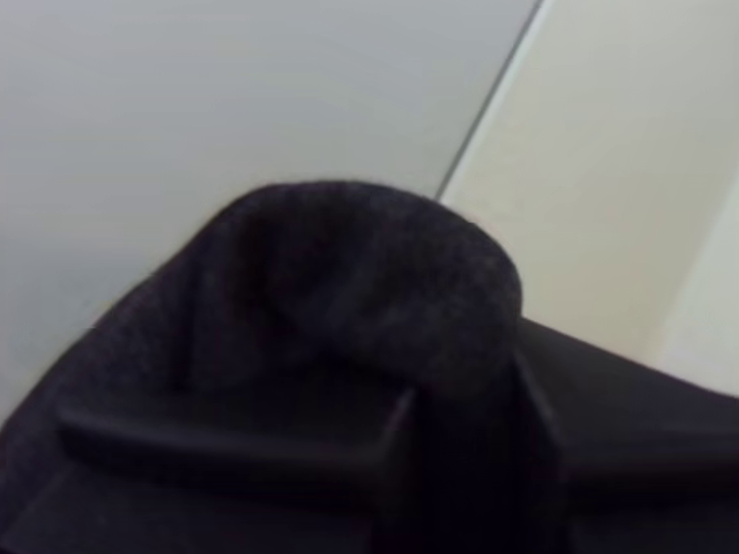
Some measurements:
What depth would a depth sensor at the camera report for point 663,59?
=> about 76.4 centimetres
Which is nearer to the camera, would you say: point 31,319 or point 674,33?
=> point 31,319
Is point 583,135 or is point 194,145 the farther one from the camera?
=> point 583,135
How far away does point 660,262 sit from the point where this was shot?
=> about 110.0 centimetres
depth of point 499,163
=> about 66.8 centimetres
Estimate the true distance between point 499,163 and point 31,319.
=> about 55.5 centimetres
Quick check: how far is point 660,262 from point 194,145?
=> about 101.7 centimetres
